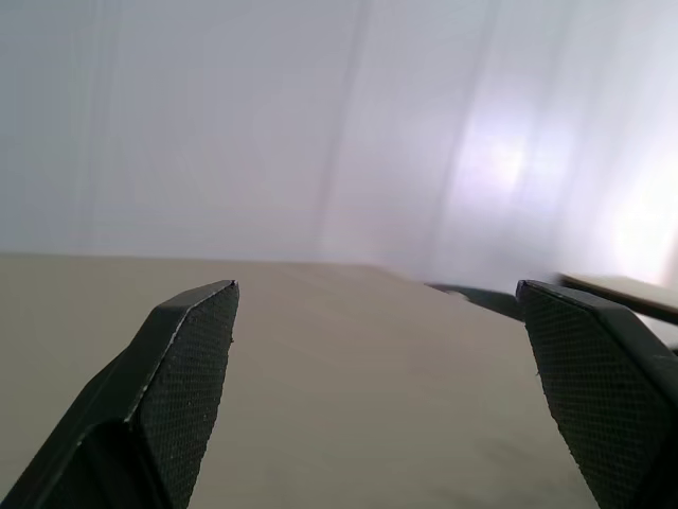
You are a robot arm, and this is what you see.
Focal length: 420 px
depth order point (129, 356) vs point (440, 19) - farther ... point (440, 19)
point (341, 141) distance from viewpoint ... 78.4 centimeters
point (129, 356) → point (440, 19) length ... 90.6 centimeters
point (377, 163) depth from viewpoint ... 82.8 centimeters
